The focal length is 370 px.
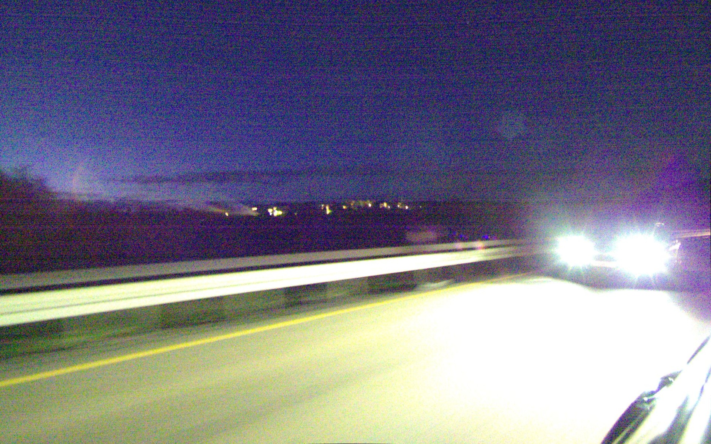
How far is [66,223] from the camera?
420 inches

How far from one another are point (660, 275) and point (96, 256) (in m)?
14.2

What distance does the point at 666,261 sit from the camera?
9017 millimetres

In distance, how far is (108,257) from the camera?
10280mm

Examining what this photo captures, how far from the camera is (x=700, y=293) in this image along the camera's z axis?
7365 millimetres

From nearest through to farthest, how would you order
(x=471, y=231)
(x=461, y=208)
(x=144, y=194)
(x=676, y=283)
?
(x=676, y=283) < (x=144, y=194) < (x=471, y=231) < (x=461, y=208)

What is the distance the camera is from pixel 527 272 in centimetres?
1041

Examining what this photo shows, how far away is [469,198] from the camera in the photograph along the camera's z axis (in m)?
47.7

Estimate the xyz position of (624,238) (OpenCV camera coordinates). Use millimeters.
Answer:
(7143, 510, 9593)

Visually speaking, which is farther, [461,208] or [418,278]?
[461,208]

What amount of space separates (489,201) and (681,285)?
40724 millimetres

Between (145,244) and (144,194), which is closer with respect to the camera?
(145,244)

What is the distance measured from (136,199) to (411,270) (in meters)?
33.9

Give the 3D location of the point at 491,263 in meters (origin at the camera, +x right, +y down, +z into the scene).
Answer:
(4.90, 1.55, 12.79)

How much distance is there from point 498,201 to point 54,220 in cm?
4279

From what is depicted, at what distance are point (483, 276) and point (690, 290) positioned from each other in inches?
166

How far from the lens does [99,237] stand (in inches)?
422

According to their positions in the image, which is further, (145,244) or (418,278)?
(145,244)

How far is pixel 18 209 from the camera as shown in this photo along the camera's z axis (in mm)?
10295

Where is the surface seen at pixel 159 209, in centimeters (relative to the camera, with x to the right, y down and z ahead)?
(-3115, -128, 5973)

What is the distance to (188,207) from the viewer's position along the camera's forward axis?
226 ft

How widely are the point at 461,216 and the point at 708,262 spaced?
1241 inches

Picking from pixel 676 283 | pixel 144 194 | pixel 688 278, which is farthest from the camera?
pixel 144 194
